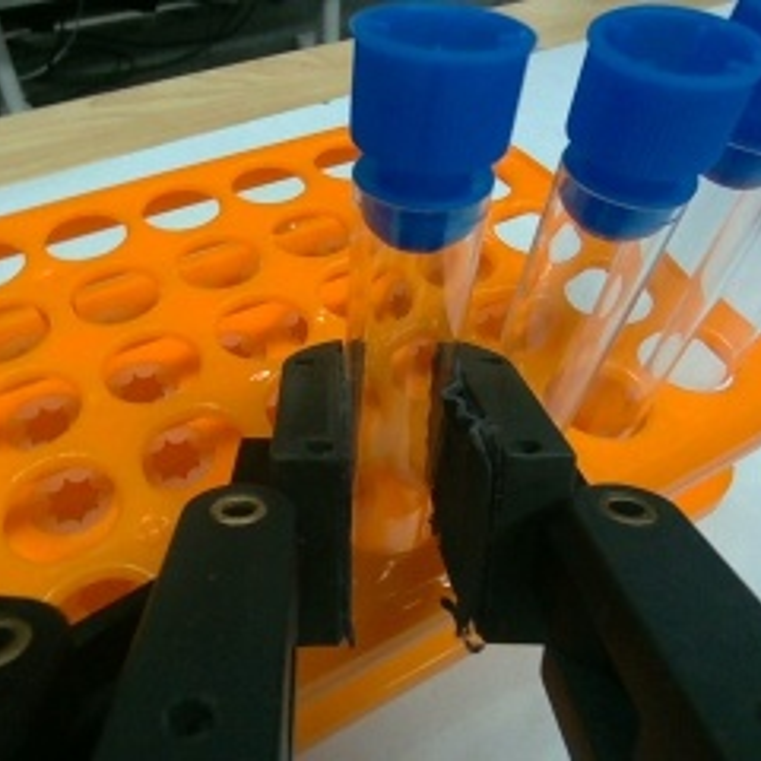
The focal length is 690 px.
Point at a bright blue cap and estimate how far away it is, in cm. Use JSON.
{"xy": [442, 55], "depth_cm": 5.2}
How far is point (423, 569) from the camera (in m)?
0.090
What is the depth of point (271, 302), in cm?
14.0
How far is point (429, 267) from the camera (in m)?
0.064
